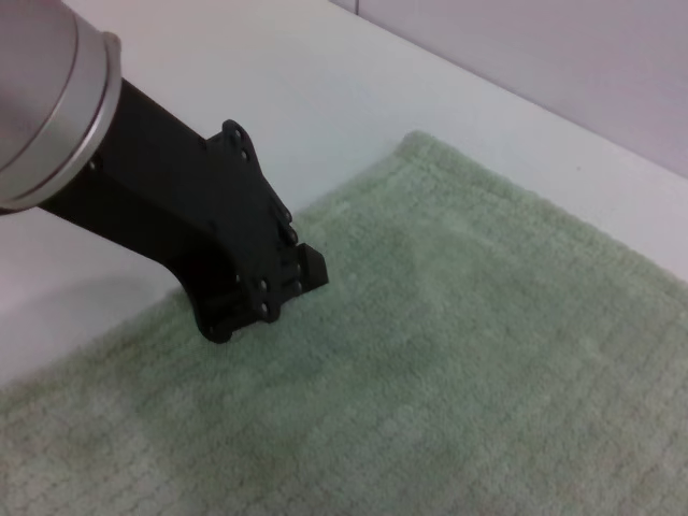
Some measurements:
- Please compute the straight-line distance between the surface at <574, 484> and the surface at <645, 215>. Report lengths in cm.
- Around 18.5 cm.
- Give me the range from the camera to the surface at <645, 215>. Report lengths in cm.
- 38.0 cm, roughly.
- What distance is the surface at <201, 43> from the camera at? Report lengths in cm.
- The camera is 48.2 cm from the surface at <201, 43>.
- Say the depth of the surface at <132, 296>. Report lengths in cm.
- 31.8 cm or so.
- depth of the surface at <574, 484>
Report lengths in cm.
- Somewhere near 26.0 cm.
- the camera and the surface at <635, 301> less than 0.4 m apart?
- yes
